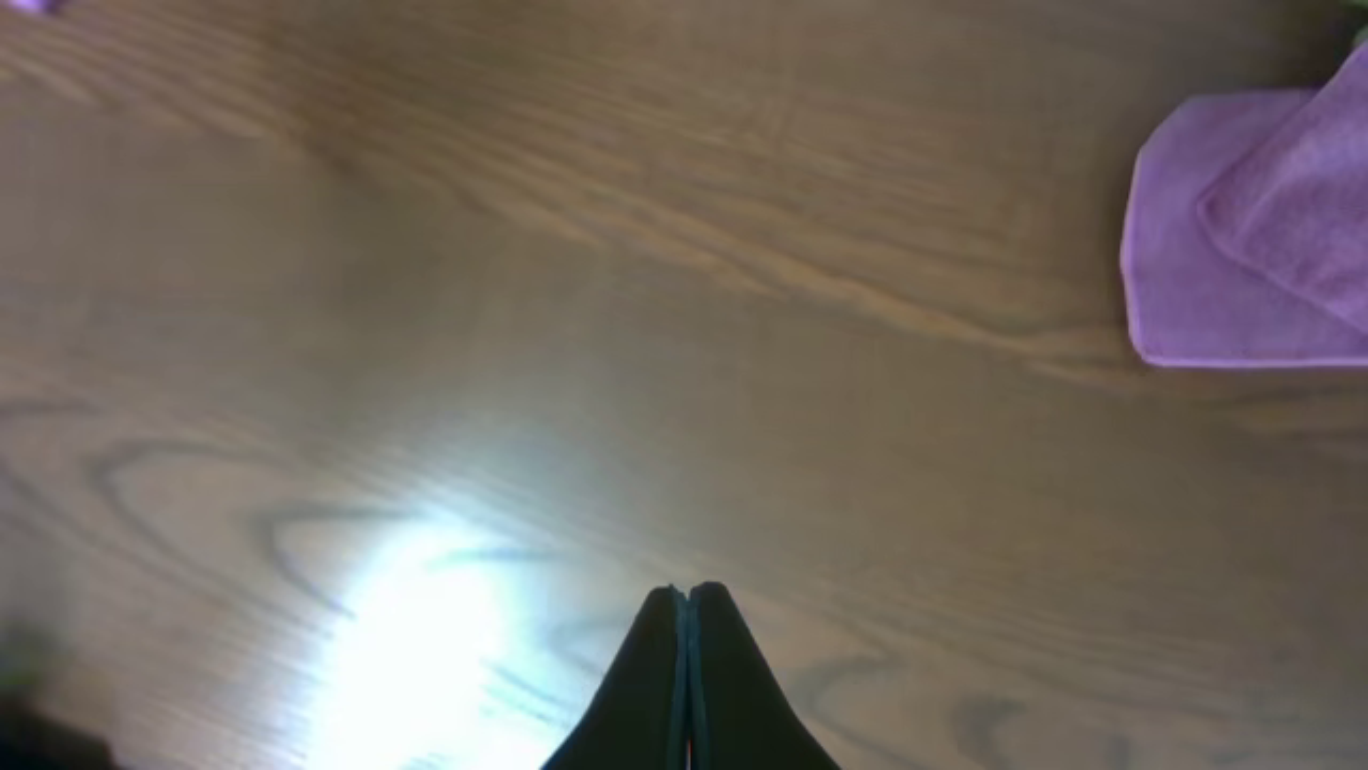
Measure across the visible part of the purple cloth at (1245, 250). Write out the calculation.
Actual size ≈ 14.9 cm
Opposite edges: (1245, 95), (1245, 366)
Apparent size = 366 - 95 = 271 px
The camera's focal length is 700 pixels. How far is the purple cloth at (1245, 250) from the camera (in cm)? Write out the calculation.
Distance = focal length * actual size / apparent size = 700 * 14.9 / 271 = 38.5 cm
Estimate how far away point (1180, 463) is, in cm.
38.1
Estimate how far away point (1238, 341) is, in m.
0.377
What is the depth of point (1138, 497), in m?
0.381
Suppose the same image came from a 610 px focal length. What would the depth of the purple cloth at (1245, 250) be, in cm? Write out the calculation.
Distance = focal length * actual size / apparent size = 610 * 14.9 / 271 = 33.5 cm
